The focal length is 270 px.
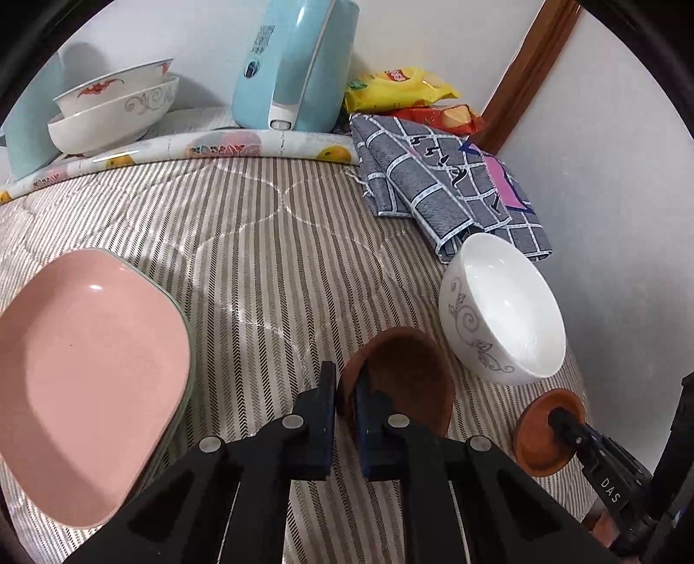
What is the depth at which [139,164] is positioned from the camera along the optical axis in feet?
0.65

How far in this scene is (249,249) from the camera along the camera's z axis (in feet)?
0.61

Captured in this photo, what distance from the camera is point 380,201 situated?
238mm

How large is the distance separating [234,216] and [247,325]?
10.0 centimetres

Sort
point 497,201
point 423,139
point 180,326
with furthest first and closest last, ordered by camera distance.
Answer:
point 497,201 → point 423,139 → point 180,326

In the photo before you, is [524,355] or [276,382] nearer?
[276,382]

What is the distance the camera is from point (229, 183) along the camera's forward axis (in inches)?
8.60

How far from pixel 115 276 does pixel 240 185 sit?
5.74 inches

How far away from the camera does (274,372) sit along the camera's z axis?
150 mm

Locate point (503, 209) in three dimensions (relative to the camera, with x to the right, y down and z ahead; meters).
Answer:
(0.208, -0.120, 0.285)

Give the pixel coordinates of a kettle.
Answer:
(295,64)

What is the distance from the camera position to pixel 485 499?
41 mm

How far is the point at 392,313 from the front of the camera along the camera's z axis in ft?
0.64

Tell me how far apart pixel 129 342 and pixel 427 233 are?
0.774 feet

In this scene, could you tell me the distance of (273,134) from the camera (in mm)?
233

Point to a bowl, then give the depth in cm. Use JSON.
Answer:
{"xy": [503, 312], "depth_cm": 20.5}

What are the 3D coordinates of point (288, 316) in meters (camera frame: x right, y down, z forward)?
(-0.035, 0.009, 0.170)

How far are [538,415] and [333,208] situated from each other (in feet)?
0.83

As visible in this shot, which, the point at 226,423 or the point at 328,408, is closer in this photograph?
the point at 328,408
